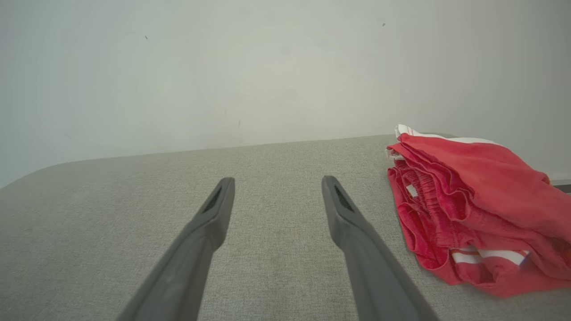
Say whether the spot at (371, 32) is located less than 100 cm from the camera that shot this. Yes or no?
Yes.
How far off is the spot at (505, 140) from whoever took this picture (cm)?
60.1 cm.
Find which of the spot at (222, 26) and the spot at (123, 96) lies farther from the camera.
The spot at (123, 96).
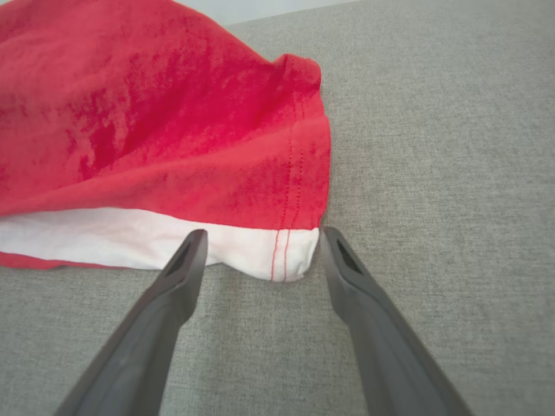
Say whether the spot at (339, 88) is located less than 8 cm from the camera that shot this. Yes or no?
No.
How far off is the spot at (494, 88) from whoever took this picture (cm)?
16.8 cm.
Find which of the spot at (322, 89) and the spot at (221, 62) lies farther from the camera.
The spot at (322, 89).
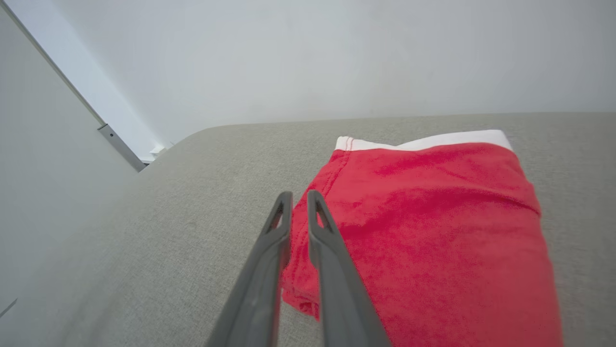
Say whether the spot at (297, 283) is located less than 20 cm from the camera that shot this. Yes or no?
Yes.
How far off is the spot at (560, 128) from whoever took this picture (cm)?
21.8 cm.
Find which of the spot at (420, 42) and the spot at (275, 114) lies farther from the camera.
The spot at (275, 114).
